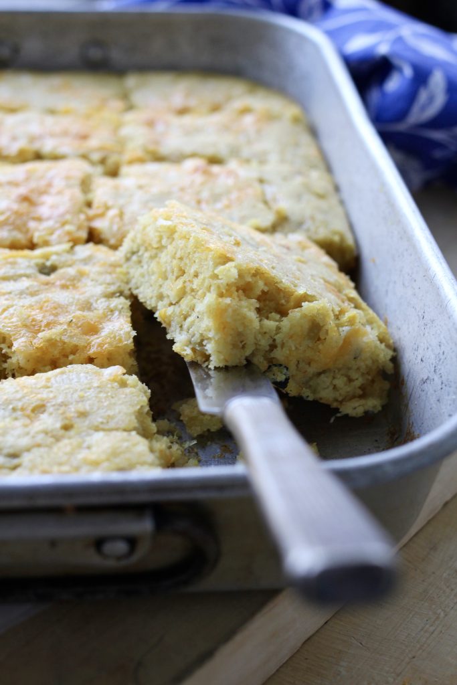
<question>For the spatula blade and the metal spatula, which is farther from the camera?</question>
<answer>spatula blade</answer>
